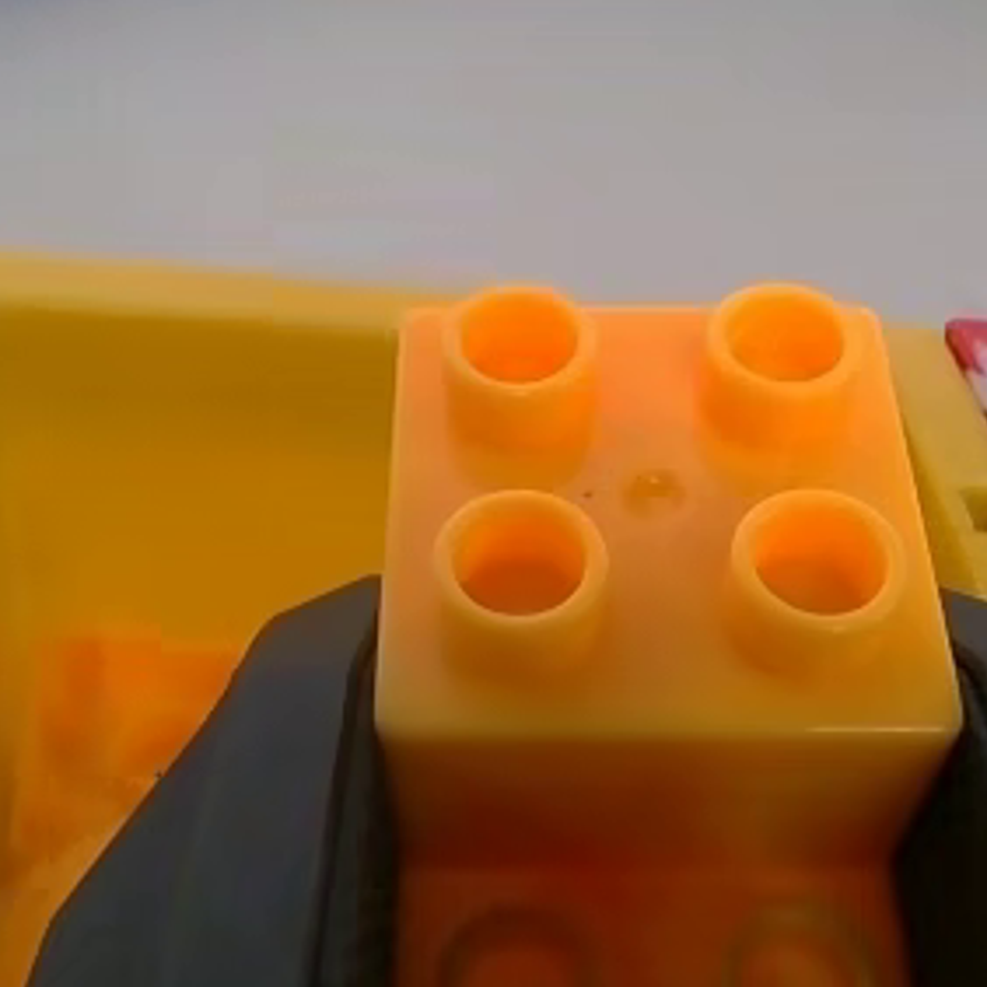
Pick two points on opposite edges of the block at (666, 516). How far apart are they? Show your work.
Physical size ≈ 3.5 cm
Endpoints: (666, 309), (666, 855)
Apparent size = 855 - 309 = 546 px
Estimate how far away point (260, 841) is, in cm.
6.8
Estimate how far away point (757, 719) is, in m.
0.07
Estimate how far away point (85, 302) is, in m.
0.14
